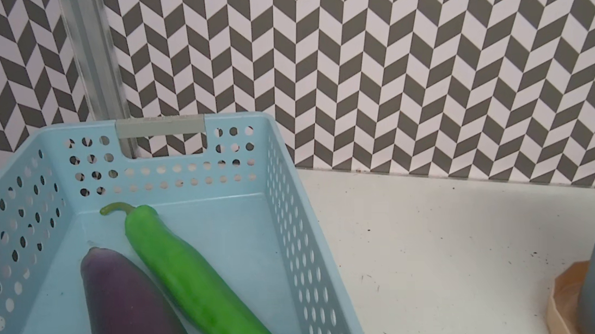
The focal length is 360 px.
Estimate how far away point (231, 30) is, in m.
0.407
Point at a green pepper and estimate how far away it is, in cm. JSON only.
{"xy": [204, 297], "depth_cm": 25.5}
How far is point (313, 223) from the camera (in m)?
0.227
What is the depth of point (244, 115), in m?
0.355
